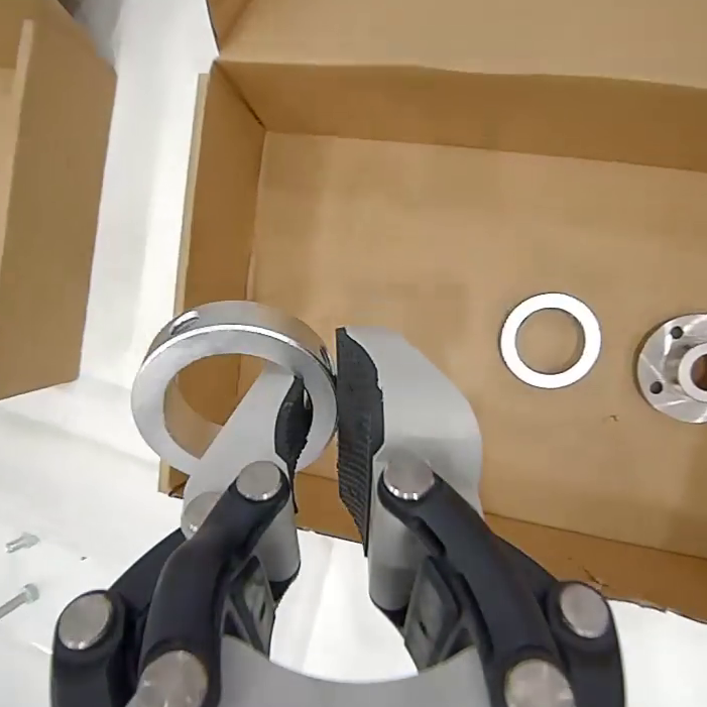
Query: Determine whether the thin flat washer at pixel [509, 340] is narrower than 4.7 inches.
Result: Yes.
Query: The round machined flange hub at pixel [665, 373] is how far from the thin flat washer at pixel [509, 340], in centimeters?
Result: About 8.2 centimeters.
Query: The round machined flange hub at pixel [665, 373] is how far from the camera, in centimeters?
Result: About 24.6 centimeters.
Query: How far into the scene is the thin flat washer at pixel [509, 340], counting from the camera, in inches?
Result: About 10.3 inches.
